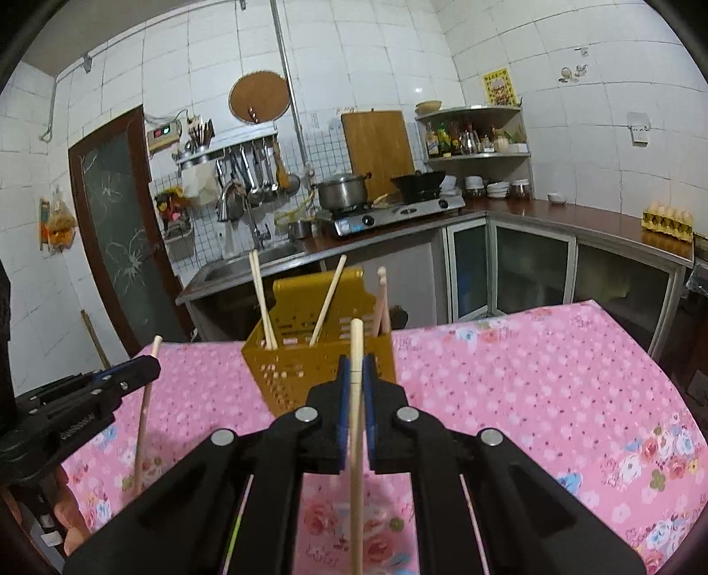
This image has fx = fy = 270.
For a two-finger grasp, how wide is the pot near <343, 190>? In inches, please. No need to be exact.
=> Around 9 in
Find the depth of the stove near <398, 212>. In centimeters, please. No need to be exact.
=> Around 121 cm
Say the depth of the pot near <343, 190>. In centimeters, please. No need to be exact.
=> Around 123 cm
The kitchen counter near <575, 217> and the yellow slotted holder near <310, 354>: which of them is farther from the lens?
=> The kitchen counter
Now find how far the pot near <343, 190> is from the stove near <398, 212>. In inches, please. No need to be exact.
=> Around 11 in
